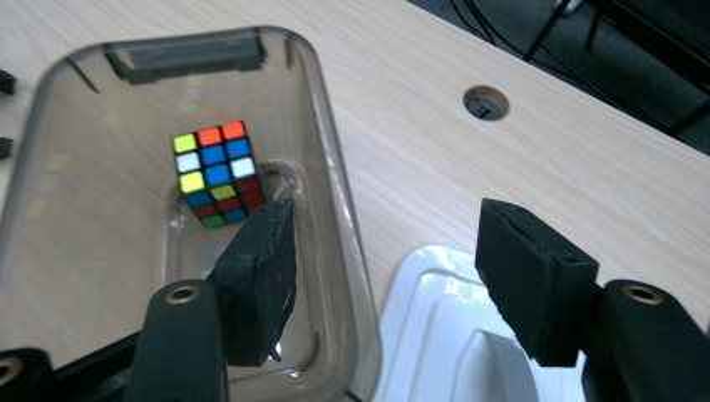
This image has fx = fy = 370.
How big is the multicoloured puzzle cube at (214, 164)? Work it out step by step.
Actual size ~ 7.6 cm
Endpoints: (206, 130), (229, 222)
Size in the image = sqrt((229 - 206)**2 + (222 - 130)**2) = 95 px
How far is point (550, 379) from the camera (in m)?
0.26
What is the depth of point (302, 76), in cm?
23.4
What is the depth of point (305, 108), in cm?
24.8
